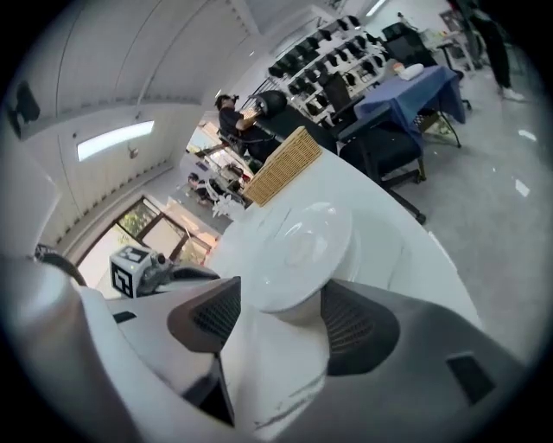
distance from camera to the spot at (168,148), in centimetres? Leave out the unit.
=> 253.3
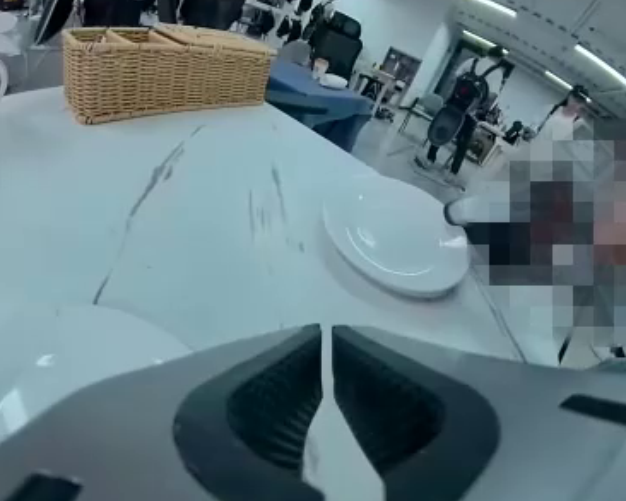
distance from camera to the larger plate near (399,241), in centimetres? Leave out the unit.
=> 26.1
